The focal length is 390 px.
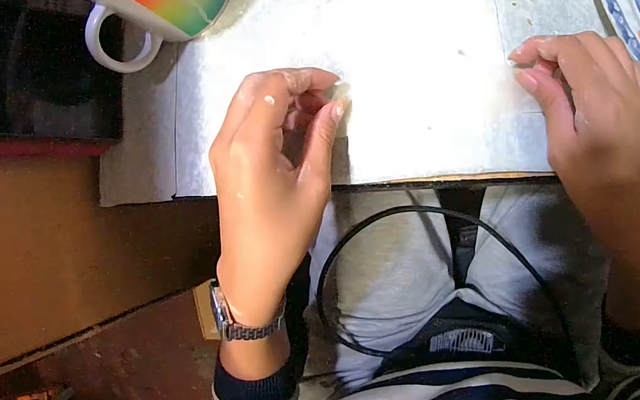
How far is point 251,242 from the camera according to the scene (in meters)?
0.199

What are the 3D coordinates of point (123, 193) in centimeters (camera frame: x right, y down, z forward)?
(-16.3, -0.6, 29.0)

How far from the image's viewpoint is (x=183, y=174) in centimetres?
27.7

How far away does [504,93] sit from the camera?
0.731 feet

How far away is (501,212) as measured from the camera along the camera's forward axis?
398mm

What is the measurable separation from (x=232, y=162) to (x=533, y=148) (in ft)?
0.599

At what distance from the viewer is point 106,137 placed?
294 mm

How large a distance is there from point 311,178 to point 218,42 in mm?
143

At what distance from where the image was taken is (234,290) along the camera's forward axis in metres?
0.215

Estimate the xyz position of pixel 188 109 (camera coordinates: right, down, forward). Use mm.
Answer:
(-101, -68, 276)

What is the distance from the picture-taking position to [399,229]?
361 millimetres

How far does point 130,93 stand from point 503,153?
28.9 cm

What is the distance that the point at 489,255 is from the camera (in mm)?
411

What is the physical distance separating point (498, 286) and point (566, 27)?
28.6 centimetres

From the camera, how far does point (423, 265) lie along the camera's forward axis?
1.274ft

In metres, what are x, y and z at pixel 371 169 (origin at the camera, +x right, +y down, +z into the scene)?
(0.032, -0.019, 0.242)
